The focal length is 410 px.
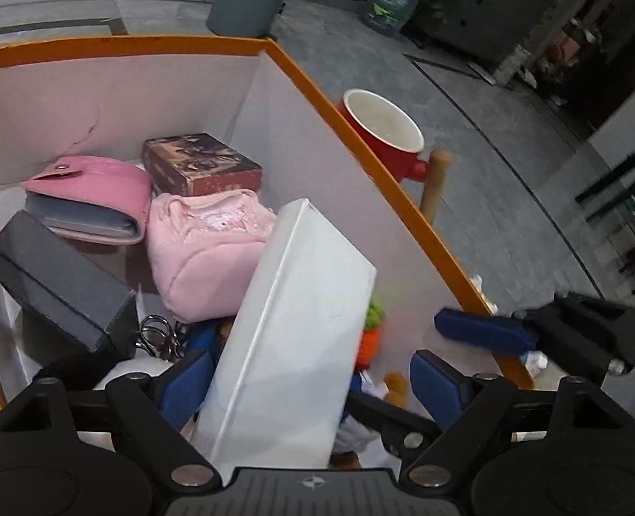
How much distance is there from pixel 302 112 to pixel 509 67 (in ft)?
10.277

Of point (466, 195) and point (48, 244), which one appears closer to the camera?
point (48, 244)

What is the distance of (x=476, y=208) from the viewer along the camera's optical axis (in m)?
1.304

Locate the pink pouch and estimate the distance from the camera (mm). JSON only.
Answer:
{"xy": [203, 251], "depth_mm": 174}

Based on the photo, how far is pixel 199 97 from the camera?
25.5cm

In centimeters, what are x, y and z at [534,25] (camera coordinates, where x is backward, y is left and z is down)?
(-239.7, -164.5, -176.7)

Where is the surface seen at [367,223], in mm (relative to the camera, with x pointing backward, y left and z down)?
(-226, -28, -19)

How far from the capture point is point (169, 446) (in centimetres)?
6.7

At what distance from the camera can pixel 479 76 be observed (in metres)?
2.491

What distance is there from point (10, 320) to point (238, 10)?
126.0cm

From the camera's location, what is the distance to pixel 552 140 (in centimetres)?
252.4

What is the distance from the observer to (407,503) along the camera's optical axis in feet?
0.178

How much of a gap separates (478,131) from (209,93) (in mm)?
1809

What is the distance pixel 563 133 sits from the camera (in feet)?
9.481

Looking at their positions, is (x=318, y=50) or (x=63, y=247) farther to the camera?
(x=318, y=50)

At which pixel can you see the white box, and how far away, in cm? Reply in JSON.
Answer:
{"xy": [296, 322], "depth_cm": 13.2}

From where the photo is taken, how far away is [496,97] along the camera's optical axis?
2347mm

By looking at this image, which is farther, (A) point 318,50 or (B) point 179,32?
(A) point 318,50

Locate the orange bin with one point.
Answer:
(399,180)
